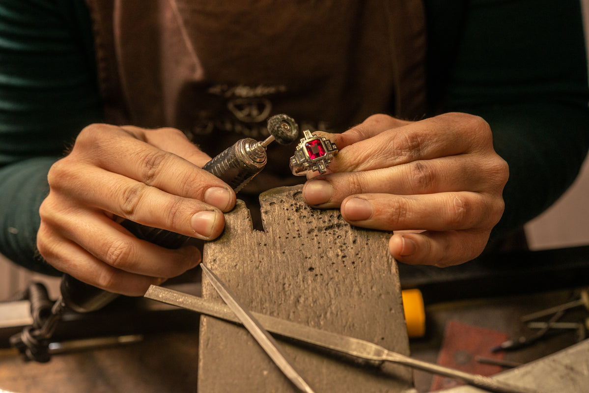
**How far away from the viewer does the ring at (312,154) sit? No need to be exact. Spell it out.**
one hundred ninety-six millimetres

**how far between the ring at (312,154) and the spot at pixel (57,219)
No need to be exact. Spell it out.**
one hundred forty-five millimetres

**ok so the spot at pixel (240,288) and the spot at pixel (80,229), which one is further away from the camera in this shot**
the spot at pixel (80,229)

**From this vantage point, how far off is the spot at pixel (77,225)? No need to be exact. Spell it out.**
two hundred forty millimetres

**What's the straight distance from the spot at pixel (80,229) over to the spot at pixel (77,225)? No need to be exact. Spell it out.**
three millimetres

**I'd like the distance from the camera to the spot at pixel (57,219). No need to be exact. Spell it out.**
two hundred forty-six millimetres

